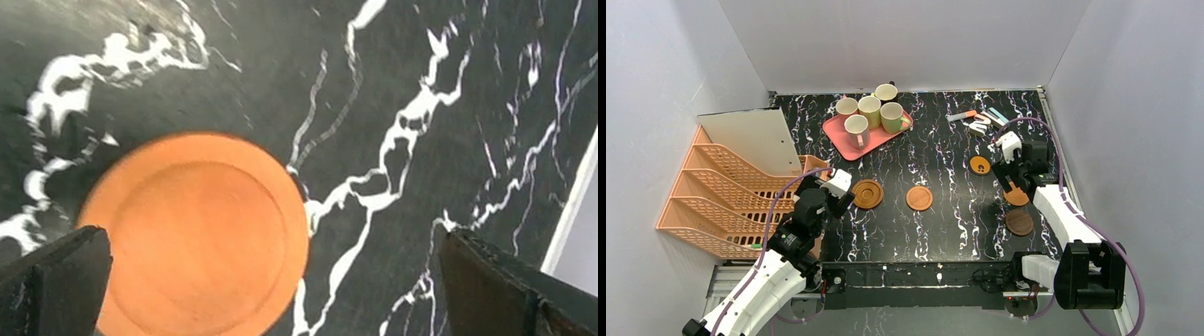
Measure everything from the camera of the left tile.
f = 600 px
How far away along the pointing direction is the orange coaster at x=192, y=247 from the gripper fingertips?
3.9 cm

Identify whether the orange coaster at x=192, y=247 is left or right of the gripper in the image.
left

